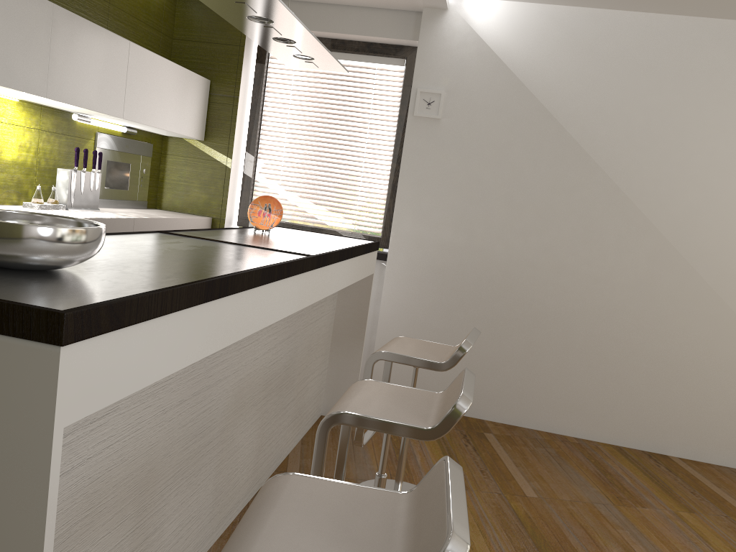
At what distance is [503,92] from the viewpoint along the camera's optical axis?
163 inches

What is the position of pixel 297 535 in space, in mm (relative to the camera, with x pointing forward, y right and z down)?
(1181, -131, 480)

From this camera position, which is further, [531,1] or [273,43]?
[531,1]

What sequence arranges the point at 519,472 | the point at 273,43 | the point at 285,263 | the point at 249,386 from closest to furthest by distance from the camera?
the point at 285,263
the point at 249,386
the point at 273,43
the point at 519,472

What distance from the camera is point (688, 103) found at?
395 cm

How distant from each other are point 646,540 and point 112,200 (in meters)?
3.65

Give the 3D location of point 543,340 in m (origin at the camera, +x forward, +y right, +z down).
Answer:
(4.24, 1.17, 0.43)

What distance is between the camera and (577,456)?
3.91 m

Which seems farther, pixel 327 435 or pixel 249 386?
pixel 249 386

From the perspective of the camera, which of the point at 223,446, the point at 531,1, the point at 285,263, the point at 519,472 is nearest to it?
the point at 285,263

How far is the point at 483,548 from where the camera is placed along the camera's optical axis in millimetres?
2675

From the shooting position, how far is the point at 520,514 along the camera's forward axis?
9.95 ft

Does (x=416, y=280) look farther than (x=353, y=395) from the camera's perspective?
Yes

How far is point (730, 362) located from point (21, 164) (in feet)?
14.2

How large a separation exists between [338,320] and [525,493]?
1.45m

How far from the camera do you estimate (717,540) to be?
3.04m

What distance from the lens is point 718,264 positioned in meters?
4.00

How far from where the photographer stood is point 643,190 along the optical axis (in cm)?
405

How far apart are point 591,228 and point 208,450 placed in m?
2.91

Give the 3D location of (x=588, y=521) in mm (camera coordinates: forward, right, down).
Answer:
(3058, 1057, 1178)

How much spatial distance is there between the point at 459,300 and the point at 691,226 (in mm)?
1523

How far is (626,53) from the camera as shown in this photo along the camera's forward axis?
3.99m

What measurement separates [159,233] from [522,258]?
2.53 m
